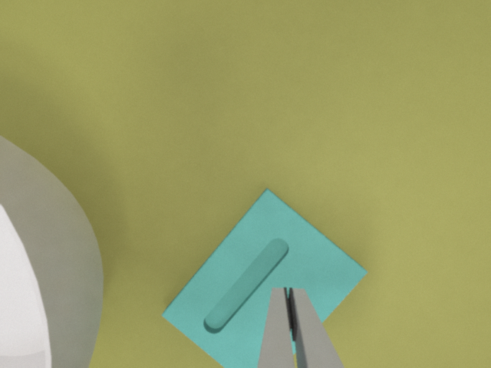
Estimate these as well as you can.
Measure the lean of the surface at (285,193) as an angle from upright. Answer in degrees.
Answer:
90 deg
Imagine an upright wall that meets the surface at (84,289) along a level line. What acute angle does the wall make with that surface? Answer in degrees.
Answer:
11 deg
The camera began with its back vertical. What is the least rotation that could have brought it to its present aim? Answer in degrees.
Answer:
85 deg
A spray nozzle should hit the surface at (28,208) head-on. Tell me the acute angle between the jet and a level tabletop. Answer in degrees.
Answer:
4 deg
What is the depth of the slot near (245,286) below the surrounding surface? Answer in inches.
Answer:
0.2 inches
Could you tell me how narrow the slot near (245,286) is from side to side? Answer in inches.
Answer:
0.4 inches
